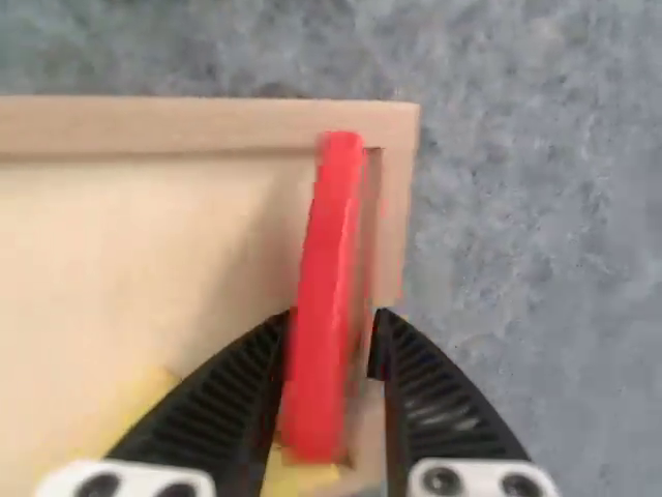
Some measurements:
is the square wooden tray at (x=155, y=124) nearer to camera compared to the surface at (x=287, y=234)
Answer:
Yep.
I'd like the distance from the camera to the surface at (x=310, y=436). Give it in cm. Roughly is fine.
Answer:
10cm.
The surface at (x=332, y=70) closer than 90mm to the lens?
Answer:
Nope.
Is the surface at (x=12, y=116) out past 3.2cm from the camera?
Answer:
Yep.
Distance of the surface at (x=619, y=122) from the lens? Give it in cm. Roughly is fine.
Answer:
16cm.
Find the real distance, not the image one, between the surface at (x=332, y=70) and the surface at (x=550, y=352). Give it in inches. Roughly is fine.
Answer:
6in.
